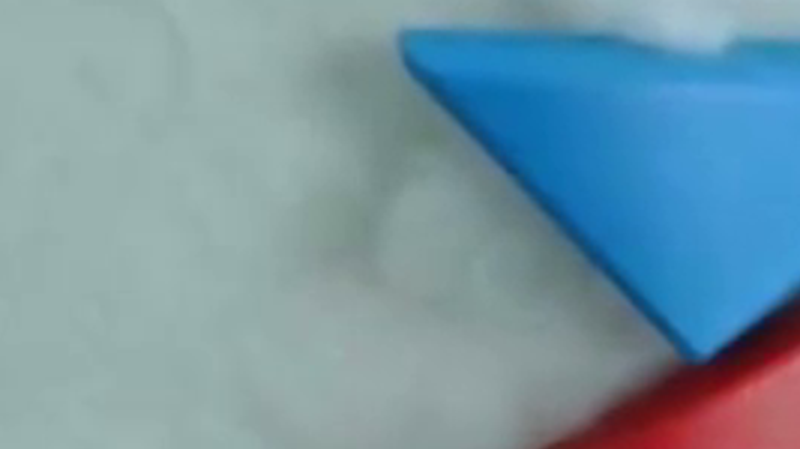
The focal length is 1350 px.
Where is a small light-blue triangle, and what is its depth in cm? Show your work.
Position in the image: (711, 178)
Opposite edges: (712, 355), (722, 53)
Size in the image = √((722 − 712)² + (355 − 53)²) = 302 px
True size ≈ 2.4 cm
Depth = focal length × true size / size in the image = 1350 × 2.4 / 302 = 10.7 cm
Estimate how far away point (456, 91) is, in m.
0.096
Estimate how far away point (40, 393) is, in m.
0.117
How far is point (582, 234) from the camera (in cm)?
10.2
